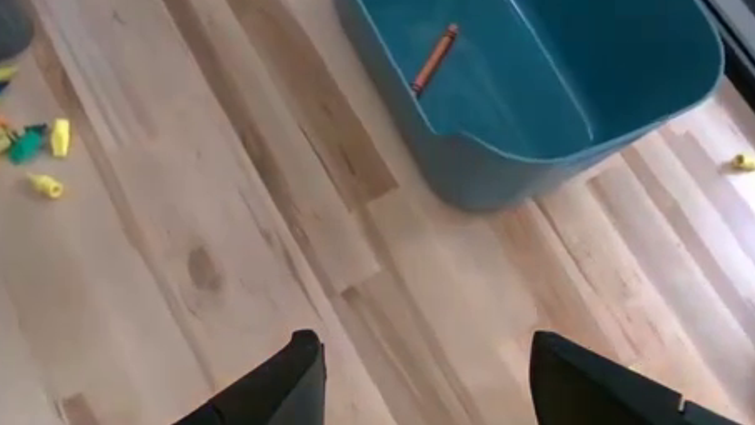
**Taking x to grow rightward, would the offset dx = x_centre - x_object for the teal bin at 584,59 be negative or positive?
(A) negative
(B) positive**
A

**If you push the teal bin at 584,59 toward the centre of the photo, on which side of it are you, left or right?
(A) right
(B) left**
A

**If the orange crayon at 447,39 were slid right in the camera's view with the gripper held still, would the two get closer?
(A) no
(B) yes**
A

